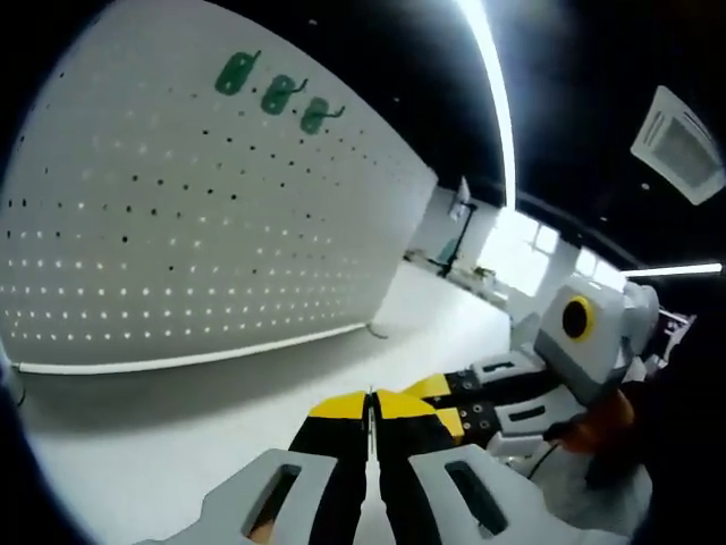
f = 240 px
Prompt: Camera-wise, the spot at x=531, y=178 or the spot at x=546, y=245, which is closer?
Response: spot at x=531, y=178

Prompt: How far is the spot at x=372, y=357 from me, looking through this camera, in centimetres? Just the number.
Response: 43.6

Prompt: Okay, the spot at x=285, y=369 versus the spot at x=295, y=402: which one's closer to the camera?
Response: spot at x=295, y=402

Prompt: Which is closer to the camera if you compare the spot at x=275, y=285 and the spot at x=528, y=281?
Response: spot at x=275, y=285

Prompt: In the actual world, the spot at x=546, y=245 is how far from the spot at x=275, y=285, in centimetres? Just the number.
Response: 530.3

